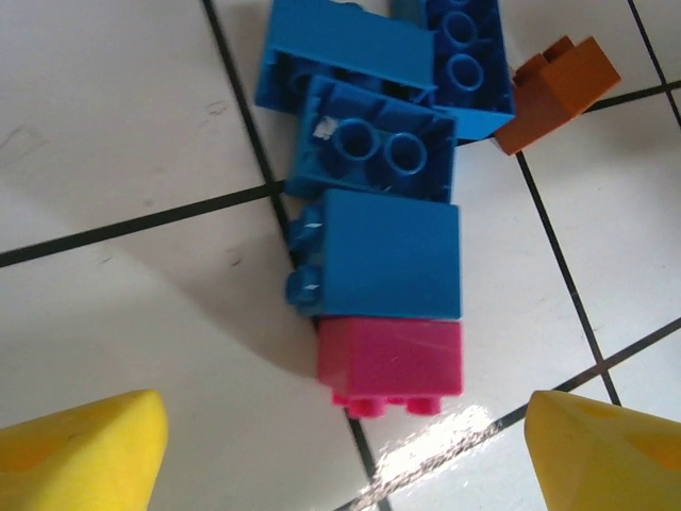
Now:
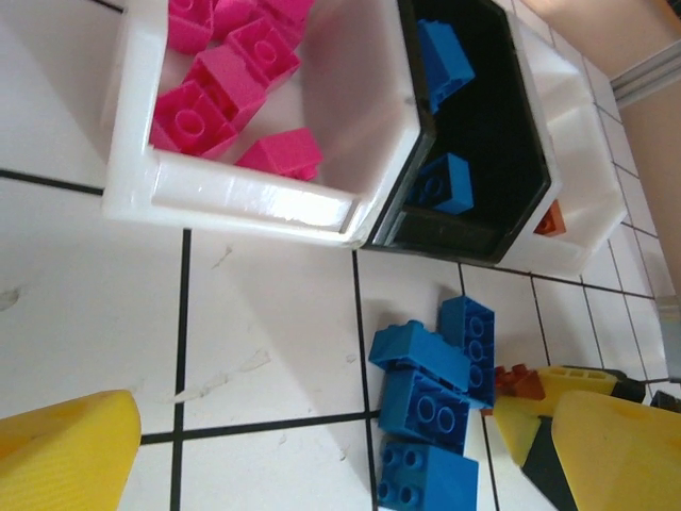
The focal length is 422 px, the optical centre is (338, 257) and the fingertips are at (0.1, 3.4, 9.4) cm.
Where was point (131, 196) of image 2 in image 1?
out of view
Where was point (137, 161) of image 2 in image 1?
out of view
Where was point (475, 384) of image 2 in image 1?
[465, 86]
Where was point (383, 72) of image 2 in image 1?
out of view
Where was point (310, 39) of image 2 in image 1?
out of view
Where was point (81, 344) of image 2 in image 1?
out of view
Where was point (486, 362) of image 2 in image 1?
[487, 47]
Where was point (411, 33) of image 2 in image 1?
out of view
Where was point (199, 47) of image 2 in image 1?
out of view
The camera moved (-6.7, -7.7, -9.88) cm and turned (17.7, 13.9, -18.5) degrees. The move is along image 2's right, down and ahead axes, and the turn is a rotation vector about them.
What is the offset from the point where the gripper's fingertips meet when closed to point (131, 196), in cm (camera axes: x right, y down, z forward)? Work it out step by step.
Match in image 1: out of view, so can't triangulate
Estimated depth ~ 15.0 cm
Right of the camera = (x - centre x) * depth / focal length = (131 - 338) * 15.0 / 422 = -7.4 cm
Down from the camera = (y - centre y) * depth / focal length = (196 - 257) * 15.0 / 422 = -2.2 cm
From the fingertips = (right, down, depth) - fingertips = (-7.4, -2.2, 15.0) - (0.1, 3.4, 9.4) = (-7.5, -5.6, 5.6) cm
Would the fingertips close on that exact spot? no
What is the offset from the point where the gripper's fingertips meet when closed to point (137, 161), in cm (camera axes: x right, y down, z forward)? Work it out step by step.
Match in image 1: out of view, so can't triangulate
Estimated depth ~ 14.5 cm
Right of the camera = (x - centre x) * depth / focal length = (137 - 338) * 14.5 / 422 = -6.9 cm
Down from the camera = (y - centre y) * depth / focal length = (161 - 257) * 14.5 / 422 = -3.3 cm
From the fingertips = (right, down, depth) - fingertips = (-6.9, -3.3, 14.5) - (0.1, 3.4, 9.4) = (-7.0, -6.7, 5.1) cm
Would the fingertips close on that exact spot? no
